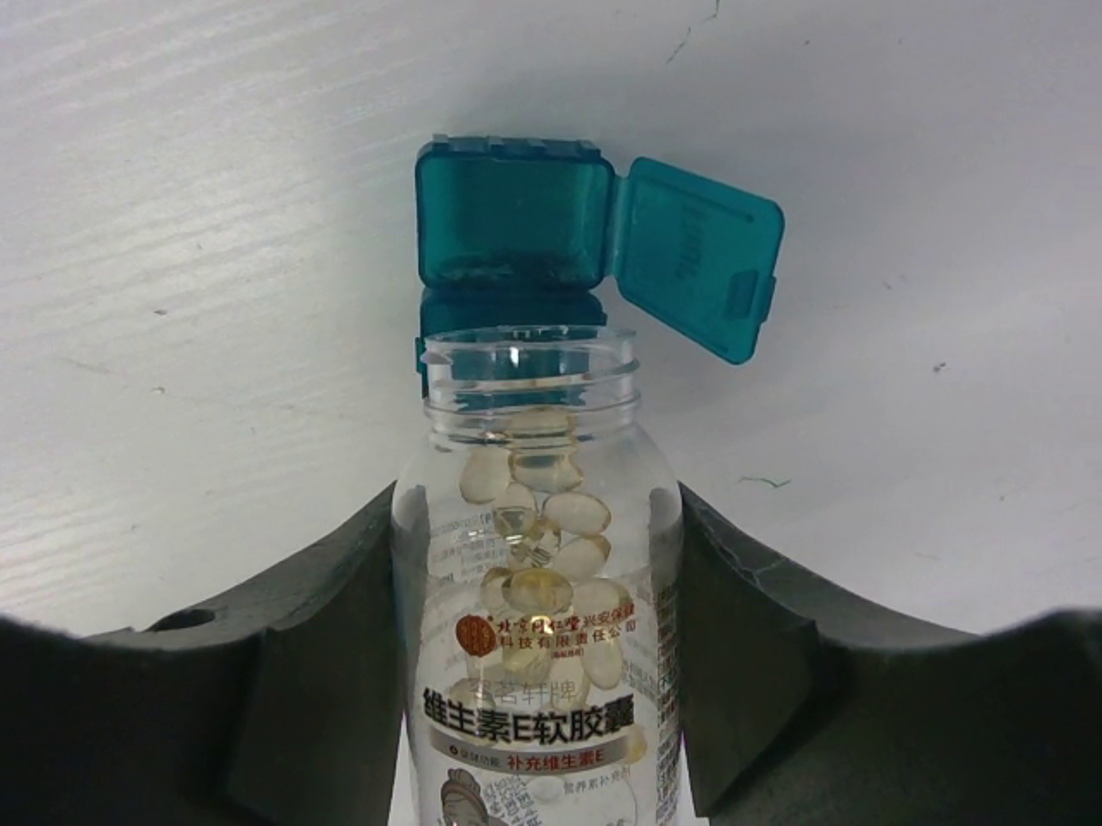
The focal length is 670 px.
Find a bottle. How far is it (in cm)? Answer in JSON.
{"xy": [538, 499], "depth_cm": 10.4}
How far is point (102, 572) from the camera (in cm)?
18.8
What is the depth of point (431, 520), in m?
0.107
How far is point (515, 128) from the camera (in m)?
0.142
